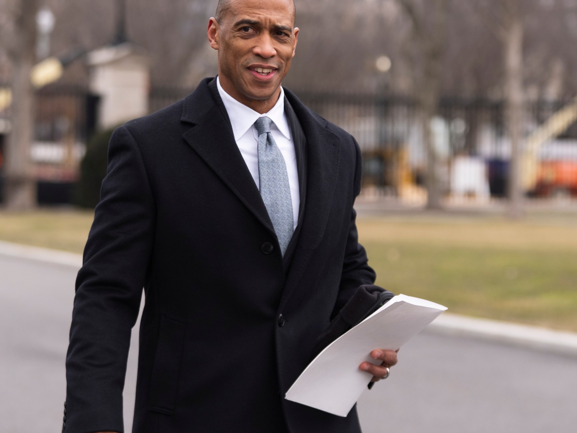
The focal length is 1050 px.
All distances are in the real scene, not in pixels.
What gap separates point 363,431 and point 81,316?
13.7 ft

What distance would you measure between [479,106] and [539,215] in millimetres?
6768

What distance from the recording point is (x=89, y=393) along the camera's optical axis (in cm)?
235

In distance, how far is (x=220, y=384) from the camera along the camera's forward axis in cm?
250

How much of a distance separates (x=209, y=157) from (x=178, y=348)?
0.46 m

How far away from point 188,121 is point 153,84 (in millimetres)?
31670

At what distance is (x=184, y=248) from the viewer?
2.49 metres

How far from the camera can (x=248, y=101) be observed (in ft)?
8.52

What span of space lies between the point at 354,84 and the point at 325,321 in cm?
4545

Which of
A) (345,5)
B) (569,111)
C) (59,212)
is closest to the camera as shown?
(59,212)

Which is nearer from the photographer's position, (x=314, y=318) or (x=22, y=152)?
(x=314, y=318)

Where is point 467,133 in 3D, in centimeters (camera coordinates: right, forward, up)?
(644, 3779, 297)

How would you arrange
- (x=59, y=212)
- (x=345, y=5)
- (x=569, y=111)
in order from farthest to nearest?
(x=345, y=5) → (x=569, y=111) → (x=59, y=212)

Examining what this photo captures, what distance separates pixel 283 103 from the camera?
2.67m

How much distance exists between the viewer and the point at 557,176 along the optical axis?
123 ft

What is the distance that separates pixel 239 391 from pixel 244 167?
0.53 meters

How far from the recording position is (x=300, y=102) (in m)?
2.82

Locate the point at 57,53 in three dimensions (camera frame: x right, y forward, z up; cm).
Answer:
(-960, 4414, 677)

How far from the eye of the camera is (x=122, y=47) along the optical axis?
2743 centimetres

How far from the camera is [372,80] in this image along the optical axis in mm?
49918

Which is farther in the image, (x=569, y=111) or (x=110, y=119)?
(x=569, y=111)

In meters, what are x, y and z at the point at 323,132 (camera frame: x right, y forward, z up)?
(0.09, 2.75, 0.22)

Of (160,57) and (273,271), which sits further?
(160,57)
